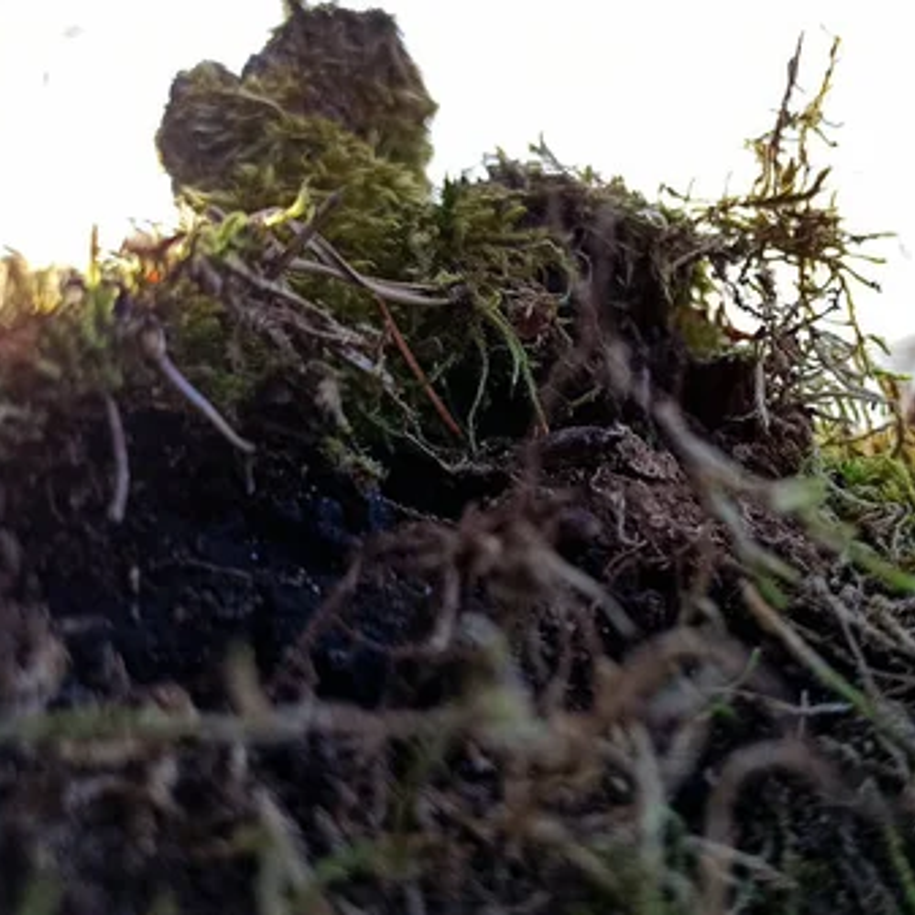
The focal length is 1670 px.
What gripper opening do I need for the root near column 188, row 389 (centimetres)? Around 0.2 cm.
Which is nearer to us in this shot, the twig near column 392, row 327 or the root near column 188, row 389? The root.
